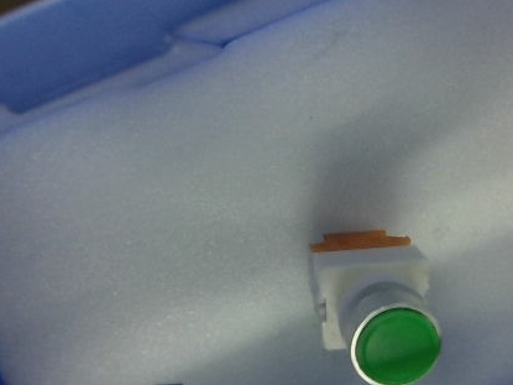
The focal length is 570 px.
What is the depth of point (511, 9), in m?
0.236
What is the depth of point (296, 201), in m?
0.246
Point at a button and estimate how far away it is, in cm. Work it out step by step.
Pixel: (378, 317)
Edge pixels: (352, 347), (440, 347)
Size in the image = 440 - 352 = 88 px
True size: about 2.9 cm
Distance from the camera = focal length * true size / size in the image = 570 * 2.9 / 88 = 18.8 cm
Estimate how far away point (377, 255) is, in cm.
21.7
